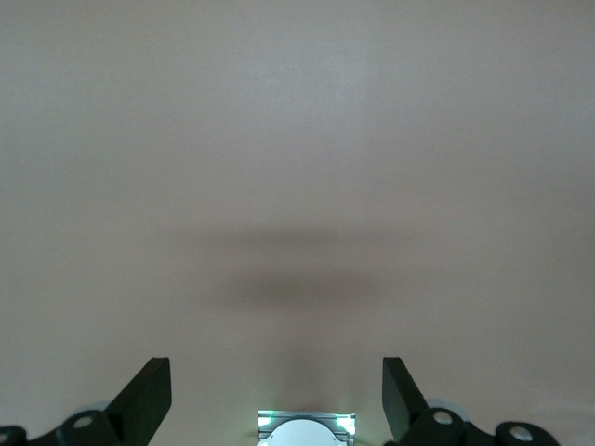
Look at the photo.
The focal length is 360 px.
camera range to pixel (x=562, y=225): 61.4 cm
pixel (x=97, y=59) depth estimate: 57.4 cm
pixel (x=313, y=225) camera depth: 62.8 cm
pixel (x=540, y=249) distance to camera: 62.5 cm
